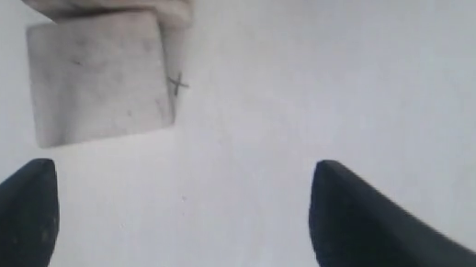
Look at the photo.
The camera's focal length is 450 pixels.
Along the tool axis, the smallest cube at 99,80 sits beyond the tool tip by 1in.
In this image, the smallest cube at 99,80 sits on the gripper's left.
